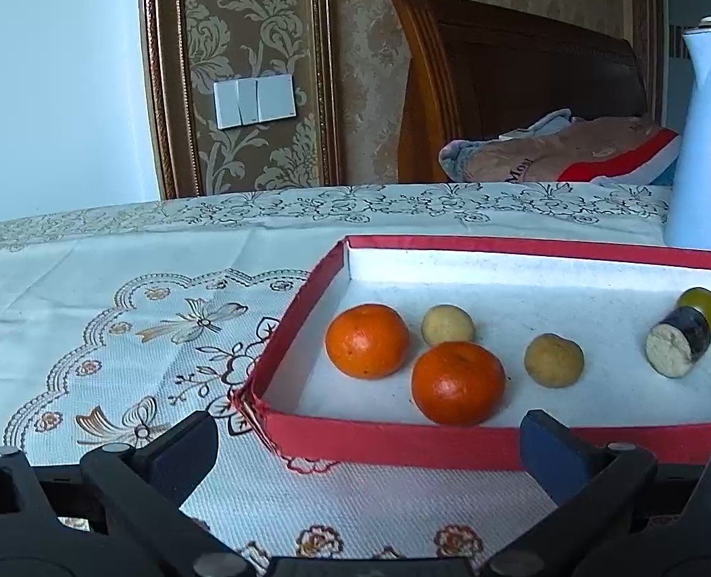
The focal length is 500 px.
Input: distance camera the surface at (382, 50)
Use cm. No need to be exact. Answer in JSON.
Output: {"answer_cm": 118}
Input: Tell me how far into the scene the surface at (339, 205) sits, measured from the camera. Use cm. No need to be exact. Answer in JSON.
Output: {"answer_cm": 57}
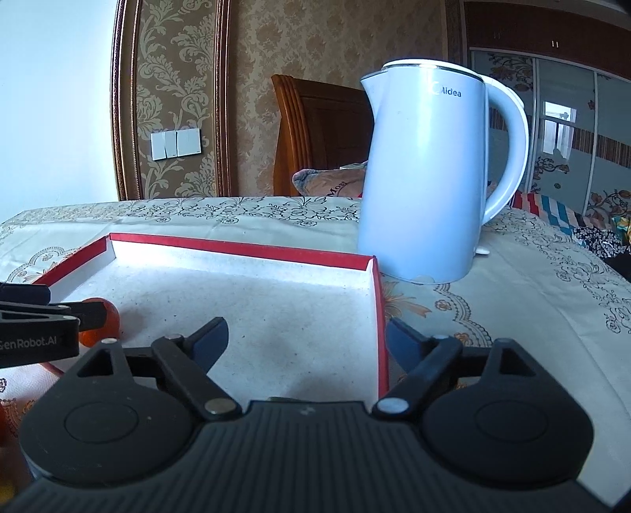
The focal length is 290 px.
Input: distance camera the surface at (474, 223)
Use cm. No need to be exact. Answer in JSON.
Output: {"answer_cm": 29}
Input: Tell me how far into the scene the surface at (177, 352) sits, measured from the camera. Use cm. No need to be exact. Answer in JSON.
Output: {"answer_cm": 8}
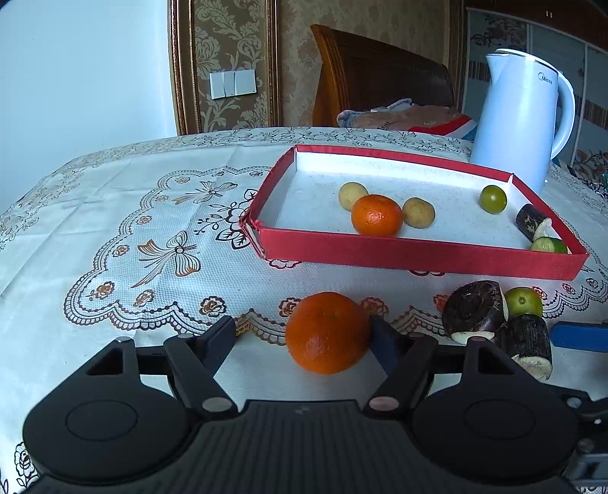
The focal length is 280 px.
Input: distance camera the surface at (481, 239)
Use cm. No need to be exact. Answer in JSON.
Output: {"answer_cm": 24}
Input: Tell me how far into the scene the surface at (88, 100) sits, measured from the camera. Use cm. No need to be exact. Answer in JSON.
Output: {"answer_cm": 58}
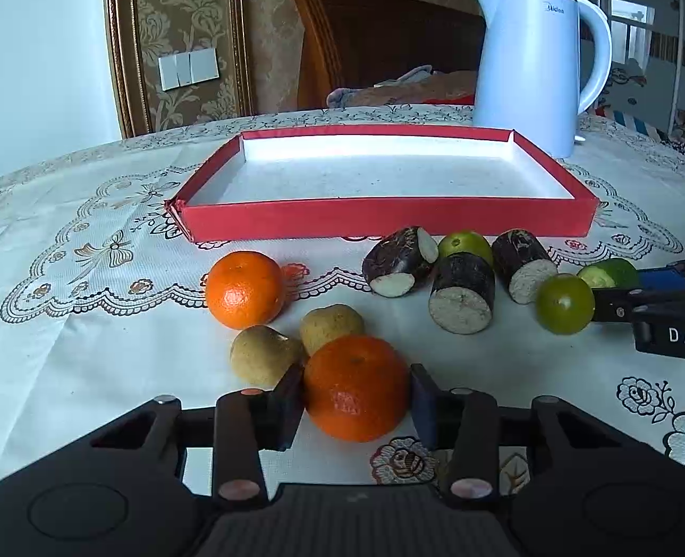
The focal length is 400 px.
Input: distance camera the surface at (181, 349)
Use cm. No need to be exact. Answer in JSON.
Output: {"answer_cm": 20}
Input: Tell me how far into the scene the surface at (282, 441) sits, measured from the camera. Use cm. No need to be exact. Answer in JSON.
Output: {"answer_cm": 10}
